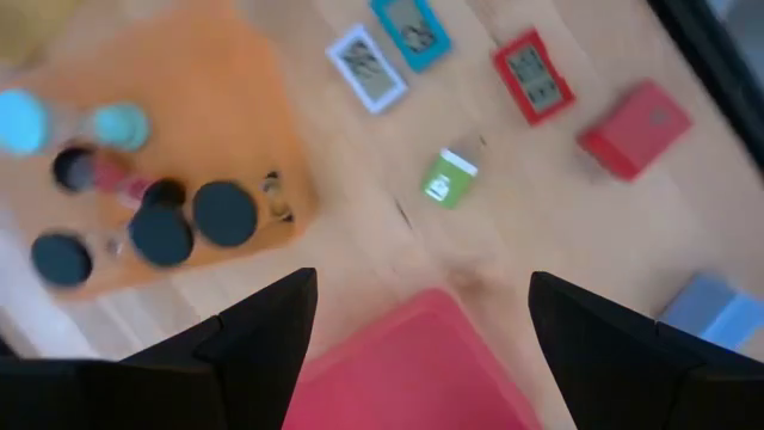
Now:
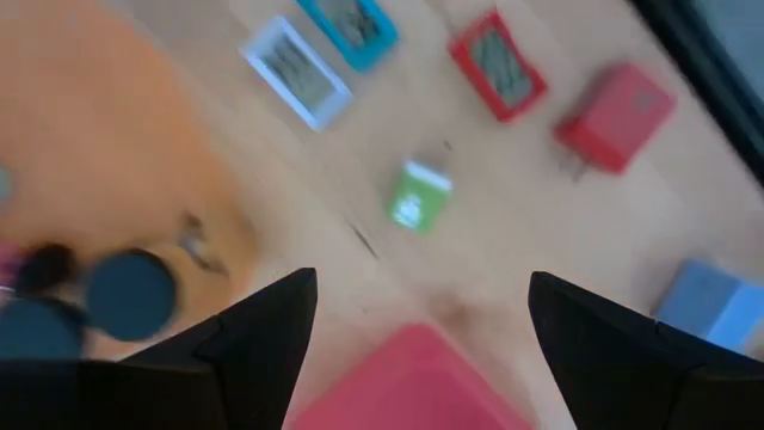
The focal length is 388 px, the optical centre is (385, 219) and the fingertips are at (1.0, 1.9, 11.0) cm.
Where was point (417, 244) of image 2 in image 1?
[445, 219]
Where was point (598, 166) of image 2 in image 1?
[613, 173]
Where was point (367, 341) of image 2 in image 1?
[393, 297]
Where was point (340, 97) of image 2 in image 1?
[399, 91]
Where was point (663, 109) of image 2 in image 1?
[679, 127]
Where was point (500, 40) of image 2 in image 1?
[537, 54]
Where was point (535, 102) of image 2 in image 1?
[562, 110]
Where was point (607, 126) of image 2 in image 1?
[623, 138]
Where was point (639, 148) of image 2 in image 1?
[653, 161]
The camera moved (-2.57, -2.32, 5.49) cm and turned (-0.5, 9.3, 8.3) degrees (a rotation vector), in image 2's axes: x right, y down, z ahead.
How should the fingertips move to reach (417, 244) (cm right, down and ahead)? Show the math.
In image 1: (445, 219)
Lens distortion: small
Corrected for the turn = (445, 219) rotated by (0.5, -9.3, -8.3) degrees = (381, 212)
Parallax in x = 381 - 417 = -36 px
Pixels from centre = 381 - 385 = -4 px
Depth = (focal length · move right - pixels from centre · move ahead) / parallax = (388 · (-2.57) - (-4) · 5.49) / (-36) = (-997.16 - (-21.96)) / (-36) = -975.2 / (-36) = 27.1 cm
Right of the camera = (x - centre x) · depth / focal length = (417 - 385) · 27.1 / 388 = 2.2 cm
Down from the camera = (y - centre y) · depth / focal length = (244 - 219) · 27.1 / 388 = 1.7 cm
From the fingertips = (right, down, depth) - fingertips = (2.2, 1.7, 27.1) - (1.0, 1.9, 11.0) = (1.2, -0.2, 16.1) cm
If I closed now, would that point be between the fingertips? no
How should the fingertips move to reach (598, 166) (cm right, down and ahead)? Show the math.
In image 1: (613, 173)
Lens distortion: small
Corrected for the turn = (613, 173) rotated by (0.5, -9.3, -8.3) degrees = (527, 147)
Parallax in x = 527 - 598 = -71 px
Pixels from centre = 527 - 385 = 142 px
Depth = (focal length · move right - pixels from centre · move ahead) / parallax = (388 · (-2.57) - 142 · 5.49) / (-71) = (-997.16 - 779.58) / (-71) = -1776.74 / (-71) = 25.0 cm
Right of the camera = (x - centre x) · depth / focal length = (598 - 385) · 25.0 / 388 = 13.7 cm
Down from the camera = (y - centre y) · depth / focal length = (166 - 219) · 25.0 / 388 = -3.4 cm
From the fingertips = (right, down, depth) - fingertips = (13.7, -3.4, 25.0) - (1.0, 1.9, 11.0) = (12.7, -5.3, 14.0) cm
If I closed now, would that point be between the fingertips? no
